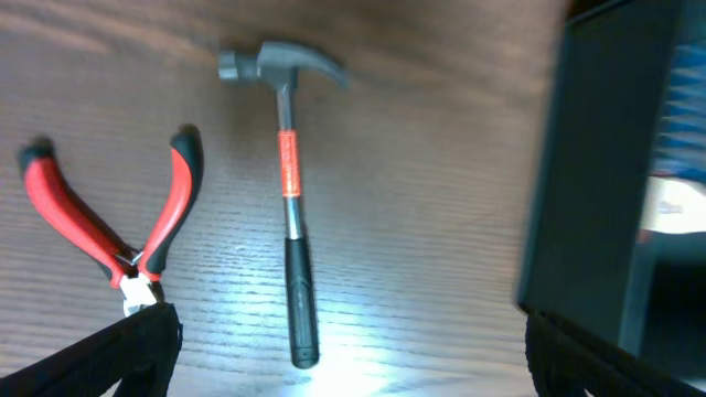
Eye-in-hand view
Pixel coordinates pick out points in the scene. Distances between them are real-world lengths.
How much is the distance from the spot at x=116, y=356 to the spot at x=380, y=368? Round it. Spell it out.

nineteen centimetres

More than 9.1 centimetres between the camera and the spot at x=29, y=108? Answer yes or no.

yes

I'm wondering how far the spot at x=29, y=108 is from the spot at x=343, y=256. Round it. Spell it out.

eighteen centimetres

Depth order question: does the spot at x=380, y=368 come after the spot at x=583, y=99 going away from the camera? Answer yes or no.

yes

